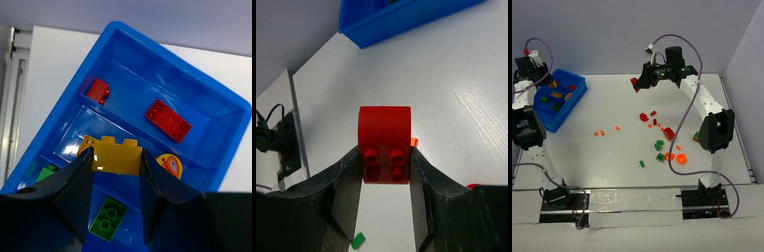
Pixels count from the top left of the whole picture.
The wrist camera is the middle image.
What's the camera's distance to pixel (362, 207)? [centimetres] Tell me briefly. Somewhere near 45.3 centimeters.
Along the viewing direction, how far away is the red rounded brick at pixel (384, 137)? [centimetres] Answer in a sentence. The depth is 12.1 centimeters.
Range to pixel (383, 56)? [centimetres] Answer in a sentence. It's 53.1 centimeters away.
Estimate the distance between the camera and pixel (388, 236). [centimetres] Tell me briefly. Around 40.2 centimeters.
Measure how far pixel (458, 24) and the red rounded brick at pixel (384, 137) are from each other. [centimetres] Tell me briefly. About 41.7 centimeters, straight-line.
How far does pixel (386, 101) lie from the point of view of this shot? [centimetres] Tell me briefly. About 48.9 centimeters.
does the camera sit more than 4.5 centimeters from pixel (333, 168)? Yes.
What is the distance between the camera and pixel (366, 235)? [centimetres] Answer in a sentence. The camera is 43.0 centimeters from pixel (366, 235).
